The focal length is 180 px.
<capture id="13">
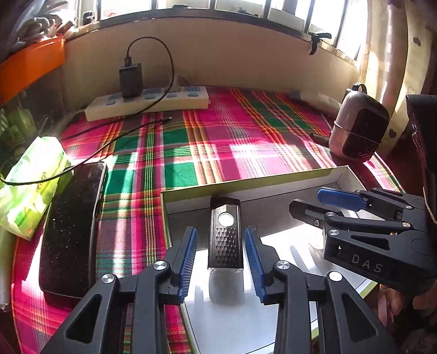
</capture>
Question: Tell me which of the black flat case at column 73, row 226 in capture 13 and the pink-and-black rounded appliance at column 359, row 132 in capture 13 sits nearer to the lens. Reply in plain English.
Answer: Comparing the black flat case at column 73, row 226 in capture 13 with the pink-and-black rounded appliance at column 359, row 132 in capture 13, the nearer to the camera is the black flat case.

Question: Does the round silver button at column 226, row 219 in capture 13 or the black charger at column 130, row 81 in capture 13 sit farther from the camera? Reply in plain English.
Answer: Of the round silver button at column 226, row 219 in capture 13 and the black charger at column 130, row 81 in capture 13, the more distant from the viewpoint is the black charger.

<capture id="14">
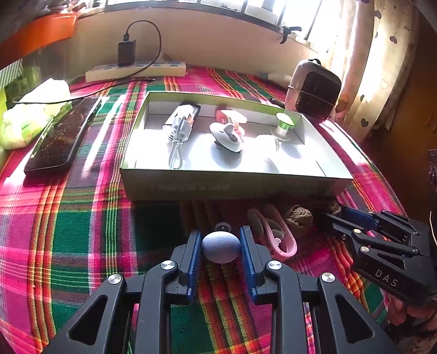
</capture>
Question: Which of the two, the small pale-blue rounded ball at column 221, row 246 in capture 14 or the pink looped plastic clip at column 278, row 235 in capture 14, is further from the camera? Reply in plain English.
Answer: Of the small pale-blue rounded ball at column 221, row 246 in capture 14 and the pink looped plastic clip at column 278, row 235 in capture 14, the one sitting further away is the pink looped plastic clip.

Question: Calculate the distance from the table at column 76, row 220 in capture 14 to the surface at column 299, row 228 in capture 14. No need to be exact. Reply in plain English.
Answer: The real-world distance between the table at column 76, row 220 in capture 14 and the surface at column 299, row 228 in capture 14 is approximately 18 cm.

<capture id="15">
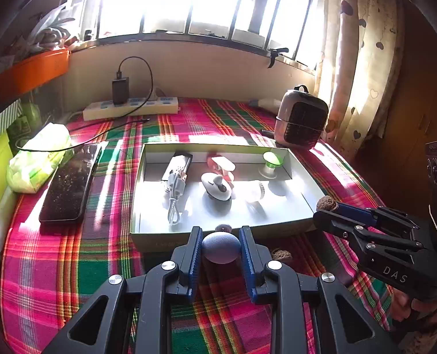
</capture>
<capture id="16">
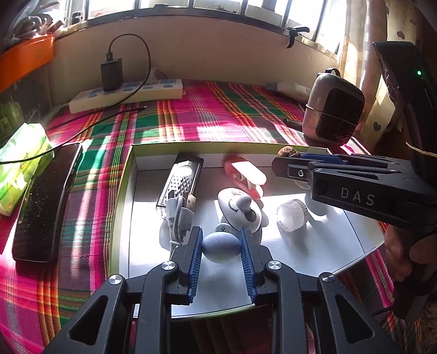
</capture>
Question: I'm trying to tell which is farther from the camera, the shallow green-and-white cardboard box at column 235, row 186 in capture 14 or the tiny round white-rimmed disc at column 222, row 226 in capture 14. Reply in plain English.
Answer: Of the shallow green-and-white cardboard box at column 235, row 186 in capture 14 and the tiny round white-rimmed disc at column 222, row 226 in capture 14, the one with the larger depth is the shallow green-and-white cardboard box.

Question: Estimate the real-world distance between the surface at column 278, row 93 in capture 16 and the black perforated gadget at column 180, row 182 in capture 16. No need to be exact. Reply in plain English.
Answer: Taking depth into account, the surface at column 278, row 93 in capture 16 and the black perforated gadget at column 180, row 182 in capture 16 are 44 cm apart.

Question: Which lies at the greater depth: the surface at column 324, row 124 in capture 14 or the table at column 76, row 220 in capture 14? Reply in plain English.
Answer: From the camera's viewpoint, the farther of the surface at column 324, row 124 in capture 14 and the table at column 76, row 220 in capture 14 is the surface at column 324, row 124 in capture 14.

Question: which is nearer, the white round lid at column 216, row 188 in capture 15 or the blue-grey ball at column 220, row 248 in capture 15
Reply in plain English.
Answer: Checking the white round lid at column 216, row 188 in capture 15 against the blue-grey ball at column 220, row 248 in capture 15, the one with less depth is the blue-grey ball.

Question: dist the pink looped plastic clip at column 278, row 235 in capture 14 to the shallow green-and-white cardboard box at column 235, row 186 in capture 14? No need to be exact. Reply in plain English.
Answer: A straight line from the pink looped plastic clip at column 278, row 235 in capture 14 to the shallow green-and-white cardboard box at column 235, row 186 in capture 14 would be 5 cm long.

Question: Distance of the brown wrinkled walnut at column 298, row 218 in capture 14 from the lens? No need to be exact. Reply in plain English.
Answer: From the lens, the brown wrinkled walnut at column 298, row 218 in capture 14 is about 13 cm away.

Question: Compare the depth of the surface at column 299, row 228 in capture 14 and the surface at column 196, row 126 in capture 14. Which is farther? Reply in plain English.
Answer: Of the surface at column 299, row 228 in capture 14 and the surface at column 196, row 126 in capture 14, the camera is farther from the surface at column 196, row 126 in capture 14.

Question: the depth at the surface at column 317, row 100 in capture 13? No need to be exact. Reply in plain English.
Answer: The surface at column 317, row 100 in capture 13 lies at roughly 41 cm from the camera.

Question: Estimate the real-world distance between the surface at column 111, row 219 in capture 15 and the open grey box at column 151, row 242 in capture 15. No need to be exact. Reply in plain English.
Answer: The distance separating the surface at column 111, row 219 in capture 15 and the open grey box at column 151, row 242 in capture 15 is roughly 7 cm.

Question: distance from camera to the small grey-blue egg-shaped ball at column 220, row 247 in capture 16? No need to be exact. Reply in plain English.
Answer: The small grey-blue egg-shaped ball at column 220, row 247 in capture 16 is at a depth of 10 cm.

